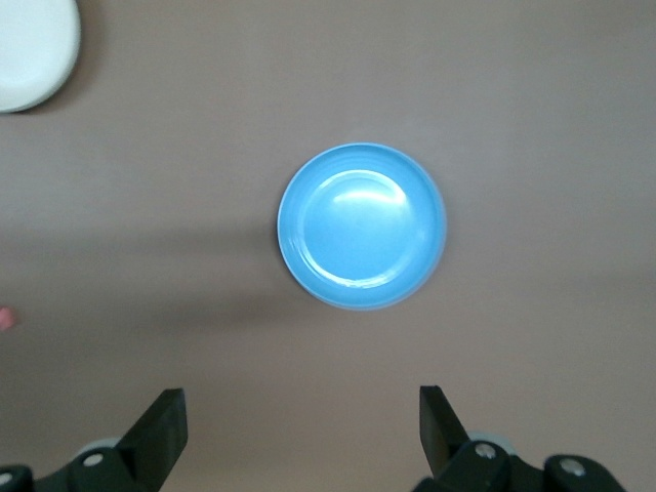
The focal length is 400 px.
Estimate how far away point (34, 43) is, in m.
0.455
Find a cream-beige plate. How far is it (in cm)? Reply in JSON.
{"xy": [31, 50], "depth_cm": 45.7}
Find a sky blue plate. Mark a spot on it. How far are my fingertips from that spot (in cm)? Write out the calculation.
Where the fingertips would meet: pixel (304, 392), depth ≈ 16.4 cm
Sky blue plate: pixel (360, 224), depth ≈ 49.0 cm
Ahead = object depth - fingertip depth = 49.0 - 16.4 = 32.6 cm
Right of the fingertips ≈ 4.8 cm
Down from the fingertips ≈ -8.8 cm
Distance = sqrt(ahead^2 + right^2 + down^2) = sqrt(32.6^2 + 4.8^2 + (-8.8)^2) = 34.1 cm
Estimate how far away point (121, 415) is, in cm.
52.0
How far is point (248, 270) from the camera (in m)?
0.501
